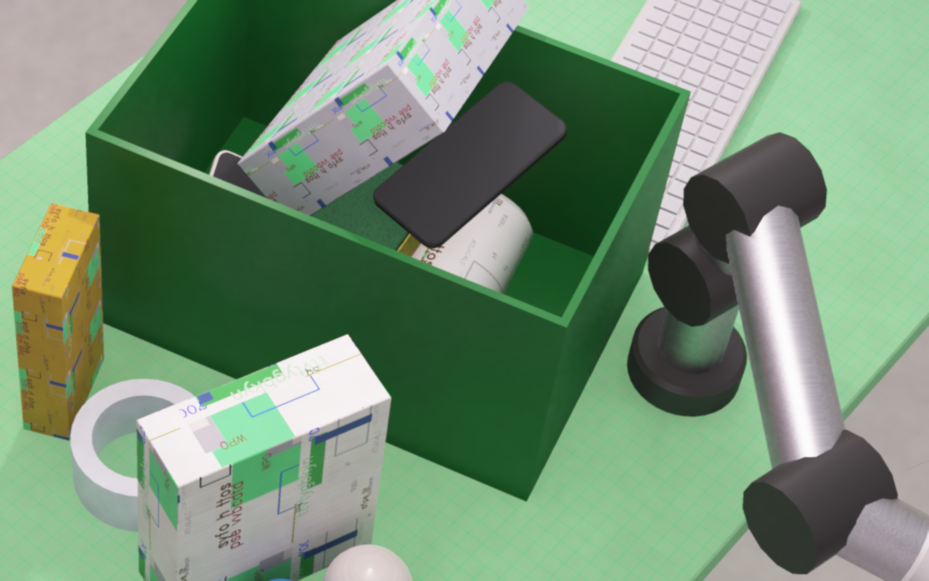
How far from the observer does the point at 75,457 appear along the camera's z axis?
5.394ft

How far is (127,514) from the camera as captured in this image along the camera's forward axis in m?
1.65

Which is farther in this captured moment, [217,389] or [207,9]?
[207,9]

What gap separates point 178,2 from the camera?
316.5cm

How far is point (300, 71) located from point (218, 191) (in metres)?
0.29

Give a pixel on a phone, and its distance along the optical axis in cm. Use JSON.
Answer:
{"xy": [469, 165], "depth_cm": 169.2}

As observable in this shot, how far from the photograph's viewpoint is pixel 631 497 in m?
1.73

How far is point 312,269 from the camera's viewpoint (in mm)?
1621

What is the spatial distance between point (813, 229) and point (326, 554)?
1.813ft

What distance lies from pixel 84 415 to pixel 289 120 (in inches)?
10.66

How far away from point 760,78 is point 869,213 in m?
0.17

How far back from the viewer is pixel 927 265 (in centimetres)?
191.7

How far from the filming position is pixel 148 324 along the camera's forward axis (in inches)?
69.27

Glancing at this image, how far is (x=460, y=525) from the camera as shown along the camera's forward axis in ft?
5.58

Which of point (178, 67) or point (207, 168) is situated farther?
point (207, 168)

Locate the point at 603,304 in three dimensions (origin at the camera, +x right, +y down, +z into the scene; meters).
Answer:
(0.106, 0.011, 1.700)

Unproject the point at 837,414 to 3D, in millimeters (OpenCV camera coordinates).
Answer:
(256, 85, 1527)
